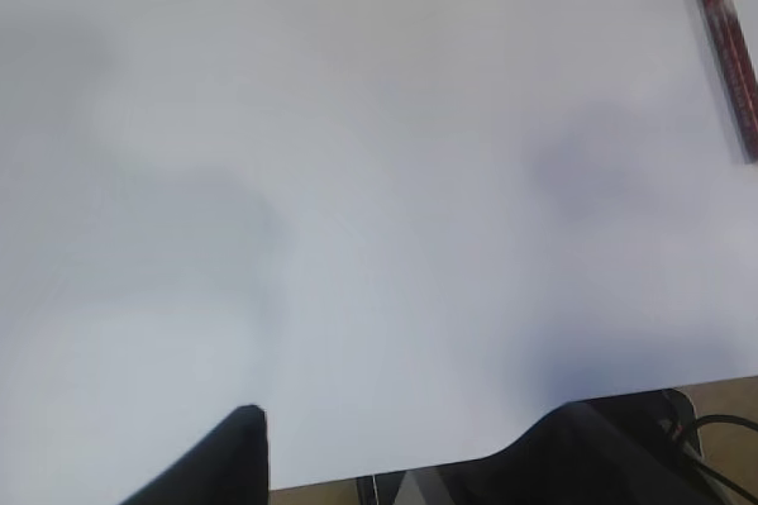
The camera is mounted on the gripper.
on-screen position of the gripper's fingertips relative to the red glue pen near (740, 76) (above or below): Below.
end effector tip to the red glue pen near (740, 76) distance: 34.3 centimetres.
